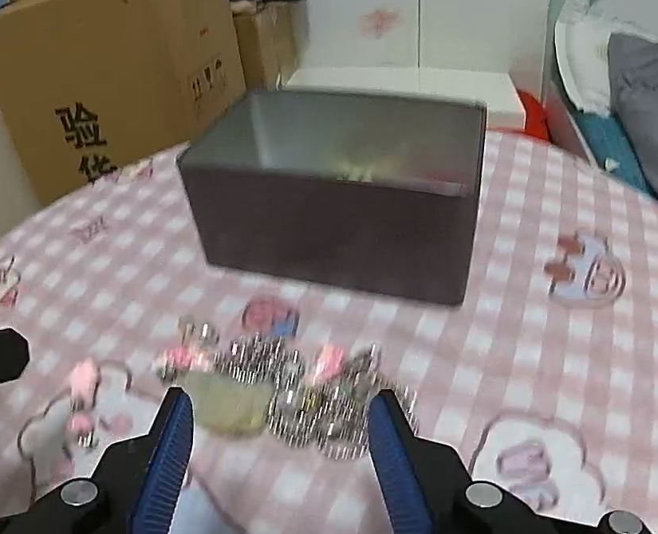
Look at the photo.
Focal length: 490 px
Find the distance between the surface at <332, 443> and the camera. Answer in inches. 7.3 inches, roughly.
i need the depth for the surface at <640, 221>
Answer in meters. Maybe 0.275 meters.
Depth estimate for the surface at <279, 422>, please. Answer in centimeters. The depth is 19.2 centimeters.
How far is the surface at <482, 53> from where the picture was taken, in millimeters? The camera is 1273 millimeters from the surface at <482, 53>.
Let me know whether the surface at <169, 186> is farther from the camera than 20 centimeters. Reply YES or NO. YES
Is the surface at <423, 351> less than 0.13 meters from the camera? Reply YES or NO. NO
